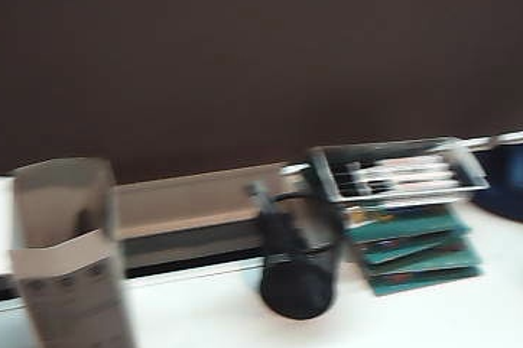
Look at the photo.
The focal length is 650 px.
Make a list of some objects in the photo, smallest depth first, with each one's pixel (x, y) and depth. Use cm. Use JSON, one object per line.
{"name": "black mesh pen holder", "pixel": [301, 233], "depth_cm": 68.1}
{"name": "green packet", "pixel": [383, 285], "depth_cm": 72.2}
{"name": "green packet", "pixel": [380, 251], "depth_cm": 72.3}
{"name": "green packet", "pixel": [364, 225], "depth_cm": 73.2}
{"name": "green packet", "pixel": [458, 253], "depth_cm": 74.1}
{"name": "metal wire tray", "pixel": [327, 161], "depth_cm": 76.5}

